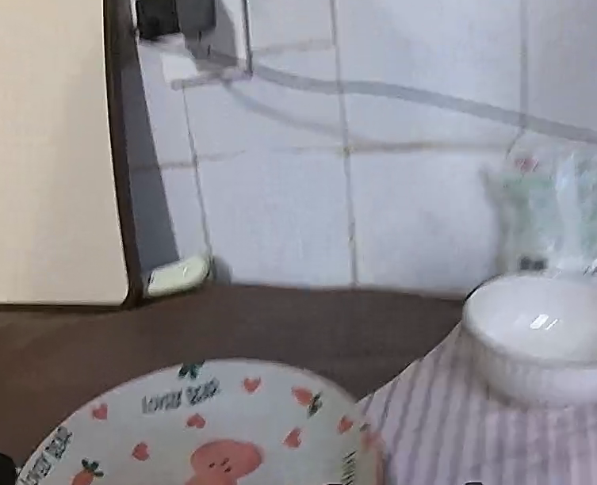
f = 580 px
**Find the real distance, not the image one, between the point at (x=357, y=139) and the point at (x=533, y=467).**
31 centimeters

**Where in the image can you see the bowls?**
(x=555, y=341)

**Where in the image can you see a plate?**
(x=190, y=460)

**i need the depth for the point at (x=112, y=51)**
51 centimeters

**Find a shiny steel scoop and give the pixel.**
not in the image

